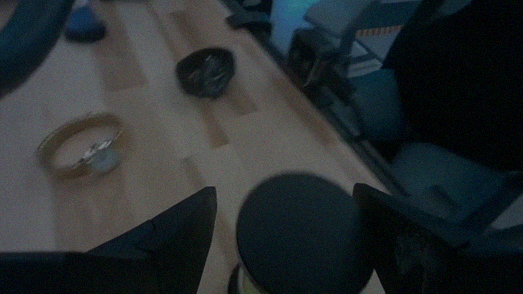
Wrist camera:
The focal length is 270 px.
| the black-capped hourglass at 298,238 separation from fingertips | 3 cm |
